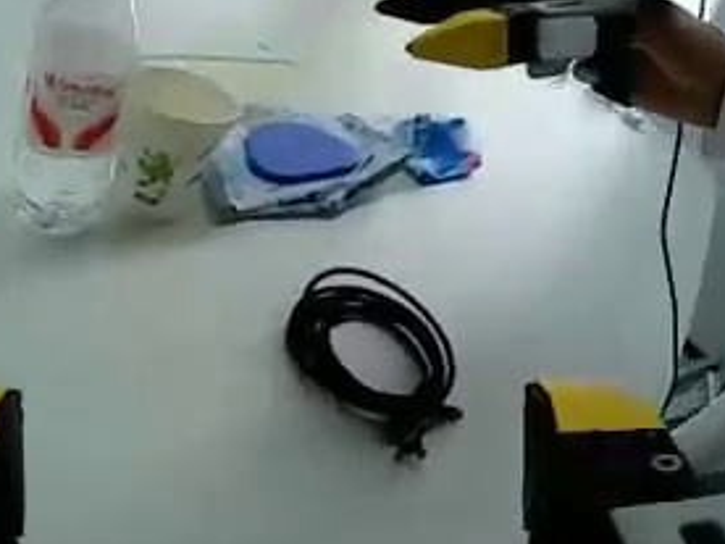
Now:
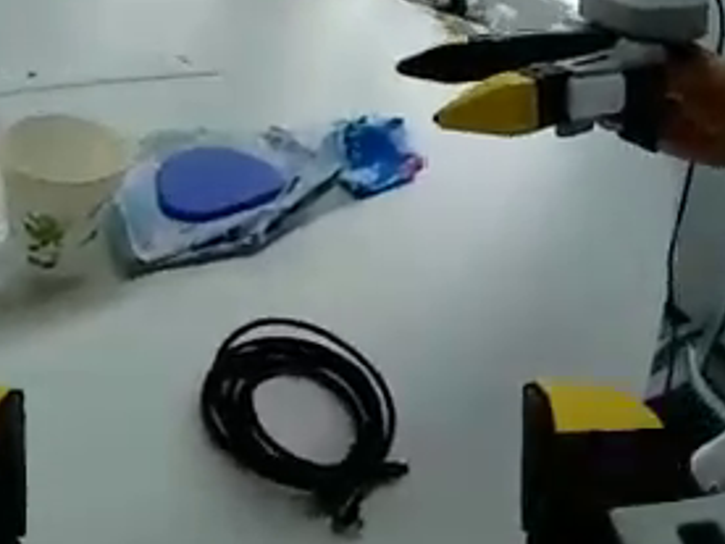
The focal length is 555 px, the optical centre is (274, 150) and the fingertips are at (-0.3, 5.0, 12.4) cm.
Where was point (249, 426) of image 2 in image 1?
[328, 359]
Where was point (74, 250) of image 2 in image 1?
[180, 189]
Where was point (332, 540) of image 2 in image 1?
[396, 467]
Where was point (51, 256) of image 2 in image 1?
[157, 192]
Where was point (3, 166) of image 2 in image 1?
[130, 104]
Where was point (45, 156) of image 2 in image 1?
[168, 98]
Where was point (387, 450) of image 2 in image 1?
[446, 395]
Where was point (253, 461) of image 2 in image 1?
[332, 386]
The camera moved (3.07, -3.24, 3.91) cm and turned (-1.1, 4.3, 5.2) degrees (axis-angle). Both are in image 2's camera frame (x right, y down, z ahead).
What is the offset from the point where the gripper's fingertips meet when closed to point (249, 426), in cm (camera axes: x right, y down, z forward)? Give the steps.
In image 1: (328, 359)
Lens distortion: too large to triangulate
Depth: about 25.3 cm
Right of the camera: about -1.3 cm
Down from the camera: about 13.8 cm
From the fingertips = (right, down, depth) - fingertips = (-1.3, 13.8, 25.3) - (-0.3, 5.0, 12.4) = (-1.0, 8.8, 12.9) cm
Would closing now pinch that exact spot? no
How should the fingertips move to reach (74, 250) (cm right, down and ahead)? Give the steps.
In image 1: (180, 189)
Lens distortion: too large to triangulate
Depth: about 29.6 cm
Right of the camera: about -11.3 cm
Down from the camera: about 5.7 cm
From the fingertips = (right, down, depth) - fingertips = (-11.3, 5.7, 29.6) - (-0.3, 5.0, 12.4) = (-11.0, 0.7, 17.2) cm
Would closing now pinch that exact spot? no
